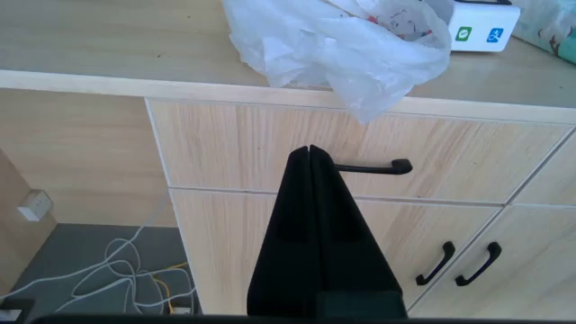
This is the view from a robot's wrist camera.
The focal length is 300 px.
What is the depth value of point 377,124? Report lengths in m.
Approximately 0.293 meters

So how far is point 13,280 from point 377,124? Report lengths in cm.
Approximately 129.7 centimeters

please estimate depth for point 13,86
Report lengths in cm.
Approximately 24.9 centimeters

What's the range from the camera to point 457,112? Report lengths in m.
Approximately 0.282 meters

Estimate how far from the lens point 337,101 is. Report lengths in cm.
Approximately 27.2 centimeters

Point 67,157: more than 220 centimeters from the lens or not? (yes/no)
No

